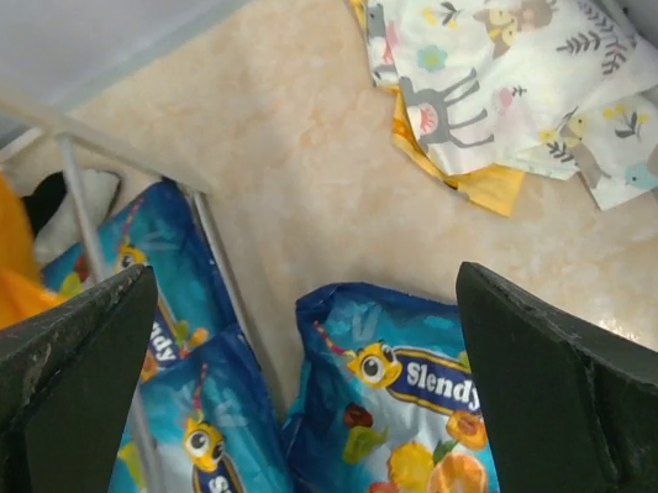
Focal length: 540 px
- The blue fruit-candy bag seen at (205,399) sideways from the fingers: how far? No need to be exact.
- Something like 3 in left.
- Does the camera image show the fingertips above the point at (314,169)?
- No.
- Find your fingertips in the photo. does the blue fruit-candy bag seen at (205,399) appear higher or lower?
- In the photo, the blue fruit-candy bag seen at (205,399) appears lower than the fingertips.
